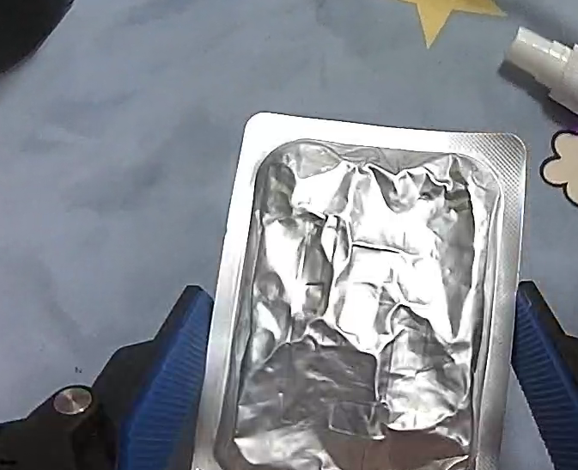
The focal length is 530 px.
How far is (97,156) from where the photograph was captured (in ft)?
0.534

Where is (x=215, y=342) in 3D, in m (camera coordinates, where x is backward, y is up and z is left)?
(-0.114, -0.024, 0.016)

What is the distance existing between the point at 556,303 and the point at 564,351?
0.071 metres

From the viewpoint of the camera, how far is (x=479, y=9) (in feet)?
0.578

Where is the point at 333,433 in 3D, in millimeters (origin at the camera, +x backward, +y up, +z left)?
(-102, -41, -8)

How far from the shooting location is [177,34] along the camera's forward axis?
0.581ft

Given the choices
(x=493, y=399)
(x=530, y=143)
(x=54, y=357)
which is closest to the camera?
(x=493, y=399)

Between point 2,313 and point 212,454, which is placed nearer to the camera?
point 212,454

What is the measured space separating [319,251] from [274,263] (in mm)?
10

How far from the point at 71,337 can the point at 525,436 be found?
133mm

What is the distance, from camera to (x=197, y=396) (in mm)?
109

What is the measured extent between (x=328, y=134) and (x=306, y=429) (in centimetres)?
6.4

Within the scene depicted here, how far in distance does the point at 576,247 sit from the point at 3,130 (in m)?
0.199

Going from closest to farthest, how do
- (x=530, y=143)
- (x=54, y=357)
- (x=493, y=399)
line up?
(x=493, y=399) → (x=54, y=357) → (x=530, y=143)

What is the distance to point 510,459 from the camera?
132 mm

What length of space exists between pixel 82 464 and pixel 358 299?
0.062 m

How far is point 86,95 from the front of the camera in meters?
0.170

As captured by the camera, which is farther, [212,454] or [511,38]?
[511,38]

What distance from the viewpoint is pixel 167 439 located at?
0.090m

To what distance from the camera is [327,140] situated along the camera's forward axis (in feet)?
0.383

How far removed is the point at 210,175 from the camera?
16.1 cm

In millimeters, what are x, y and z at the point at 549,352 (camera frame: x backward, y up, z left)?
(-86, -23, -46)
